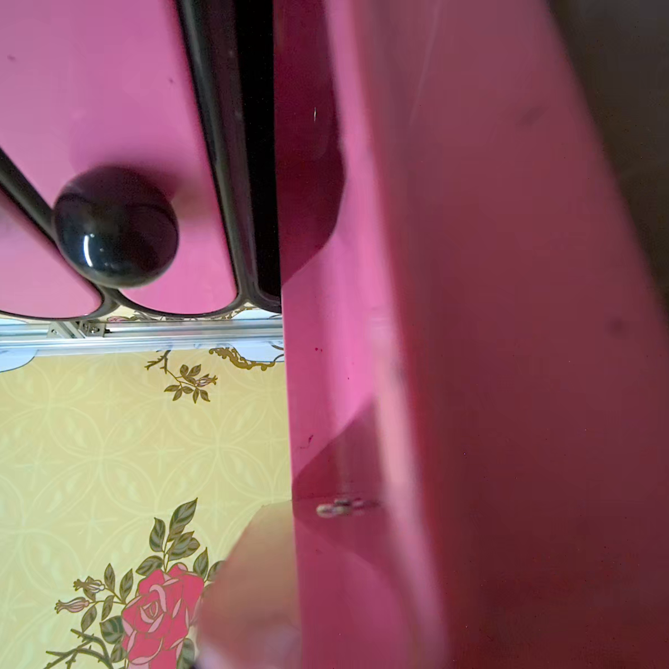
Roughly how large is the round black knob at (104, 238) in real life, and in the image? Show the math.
Real span ≈ 2.9 cm
Edges: (75, 268), (156, 187)
Apparent span = √((156 - 75)² + (268 - 187)²) = 115 px
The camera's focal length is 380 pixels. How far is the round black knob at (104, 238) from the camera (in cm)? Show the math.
Depth = focal length · real span / apparent span = 380 · 2.9 / 115 = 9.6 cm
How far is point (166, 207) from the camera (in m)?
0.106
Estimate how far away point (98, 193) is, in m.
0.097
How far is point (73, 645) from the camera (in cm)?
53.5
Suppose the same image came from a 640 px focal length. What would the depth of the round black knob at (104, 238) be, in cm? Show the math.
Depth = focal length · real span / apparent span = 640 · 2.9 / 115 = 16.1 cm
